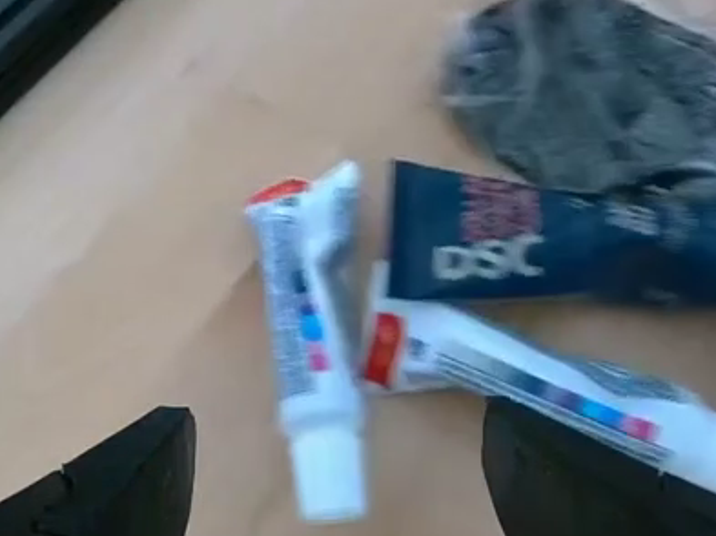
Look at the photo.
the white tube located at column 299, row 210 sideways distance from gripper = 0.2 inches left.
